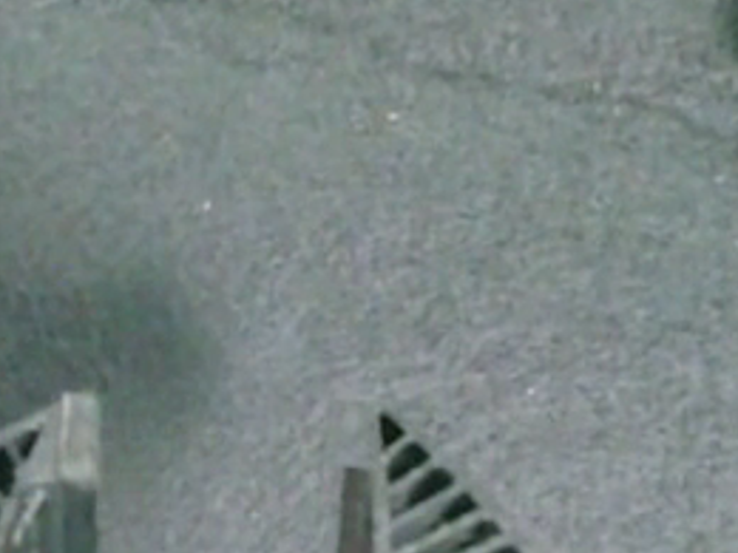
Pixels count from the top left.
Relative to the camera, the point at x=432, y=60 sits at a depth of 0.171m.
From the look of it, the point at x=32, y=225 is 0.159m from the camera.
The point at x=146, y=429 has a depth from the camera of 0.155m.
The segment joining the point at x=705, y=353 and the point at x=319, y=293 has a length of 0.048m.
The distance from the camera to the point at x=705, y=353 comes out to 0.165m.
